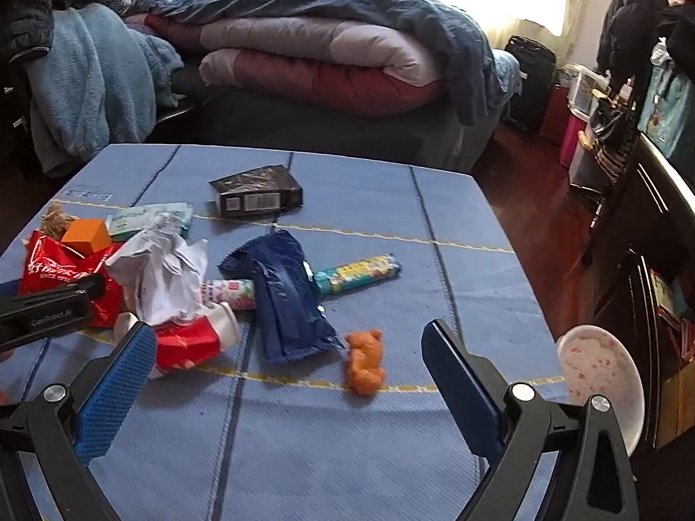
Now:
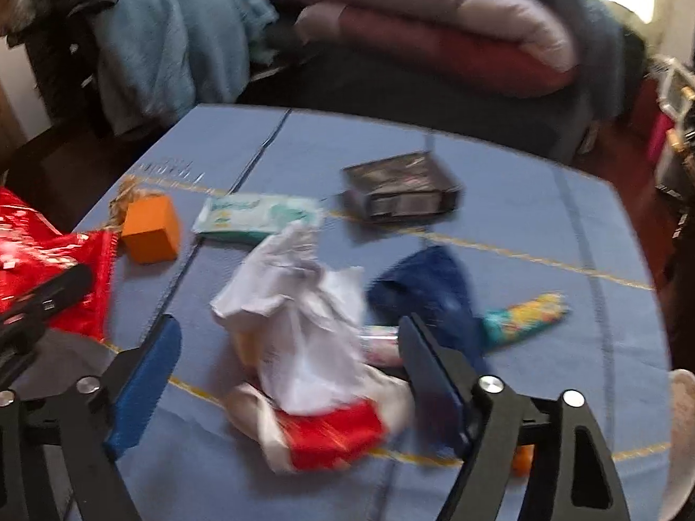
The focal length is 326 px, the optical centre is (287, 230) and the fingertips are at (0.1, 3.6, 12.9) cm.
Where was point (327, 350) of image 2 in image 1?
[179, 288]
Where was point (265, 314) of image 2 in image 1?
[136, 265]
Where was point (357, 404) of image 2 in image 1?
[196, 319]
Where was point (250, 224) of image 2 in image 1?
[141, 225]
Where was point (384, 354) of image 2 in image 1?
[224, 296]
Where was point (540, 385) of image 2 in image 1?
[370, 323]
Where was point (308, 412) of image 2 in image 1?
[163, 323]
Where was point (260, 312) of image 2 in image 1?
[132, 262]
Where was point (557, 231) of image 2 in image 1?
[402, 214]
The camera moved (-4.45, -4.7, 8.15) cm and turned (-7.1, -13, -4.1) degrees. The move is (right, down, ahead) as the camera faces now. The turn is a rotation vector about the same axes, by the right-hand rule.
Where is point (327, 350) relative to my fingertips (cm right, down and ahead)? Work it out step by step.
In image 1: (179, 288)
Lens distortion: small
Corrected for the turn = (179, 288) rotated by (7.1, 13, 4.1) degrees = (255, 240)
Parallax in y = 240 - 350 = -110 px
Pixels from centre = 240 - 230 = 10 px
Depth = (focal length * move down - pixels from centre * move ahead) / parallax = (326 * (-4.7) - 10 * 8.15) / (-110) = (-1532.2 - 81.5) / (-110) = -1613.7 / (-110) = 14.7 cm
Right of the camera: about 1.9 cm
Down from the camera: about 5.7 cm
Offset = (right, down, depth) - fingertips = (1.9, 5.7, 14.7) - (0.1, 3.6, 12.9) = (1.8, 2.1, 1.8) cm
Between the fingers? no
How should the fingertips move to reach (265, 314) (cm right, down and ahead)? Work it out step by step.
In image 1: (136, 265)
Lens distortion: small
Corrected for the turn = (136, 265) rotated by (7.1, 13, 4.1) degrees = (218, 216)
Parallax in y = 216 - 314 = -98 px
Pixels from centre = 216 - 230 = -14 px
Depth = (focal length * move down - pixels from centre * move ahead) / parallax = (326 * (-4.7) - (-14) * 8.15) / (-98) = (-1532.2 - (-114.1)) / (-98) = -1418.1 / (-98) = 14.5 cm
Right of the camera = (x - centre x) * depth / focal length = (265 - 287) * 14.5 / 326 = -1.0 cm
Down from the camera = (y - centre y) * depth / focal length = (314 - 230) * 14.5 / 326 = 3.7 cm
Offset = (right, down, depth) - fingertips = (-1.0, 3.7, 14.5) - (0.1, 3.6, 12.9) = (-1.1, 0.1, 1.6) cm
Between the fingers? maybe
